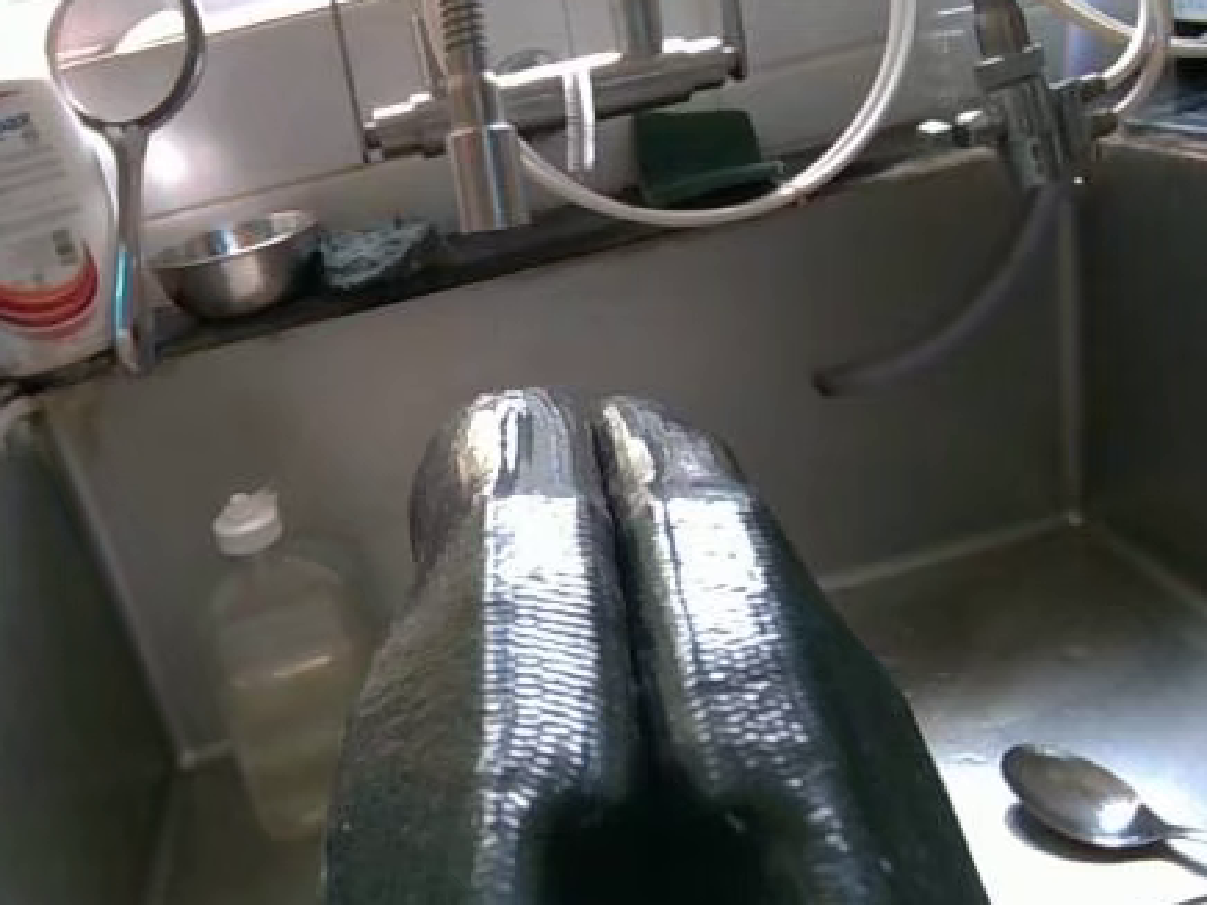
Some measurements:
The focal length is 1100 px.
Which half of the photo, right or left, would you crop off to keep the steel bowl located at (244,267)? right
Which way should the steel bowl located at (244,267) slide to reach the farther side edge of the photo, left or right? right
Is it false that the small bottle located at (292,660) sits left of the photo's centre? no
